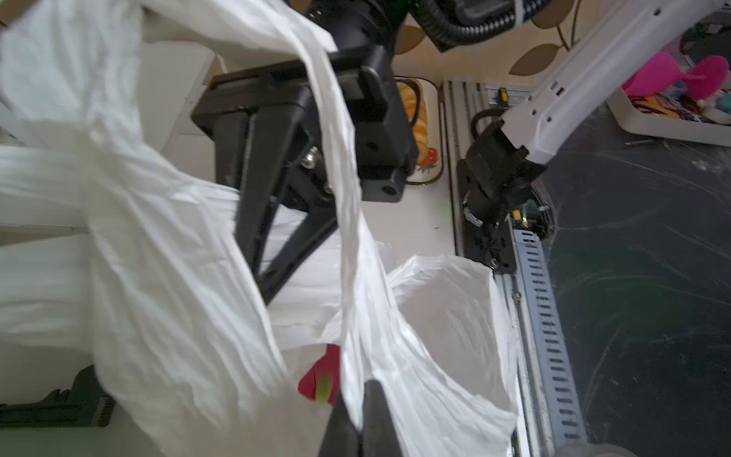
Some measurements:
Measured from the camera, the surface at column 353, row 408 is 7.9cm away.
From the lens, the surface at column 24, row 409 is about 34.9cm away.
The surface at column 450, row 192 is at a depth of 52.9cm.
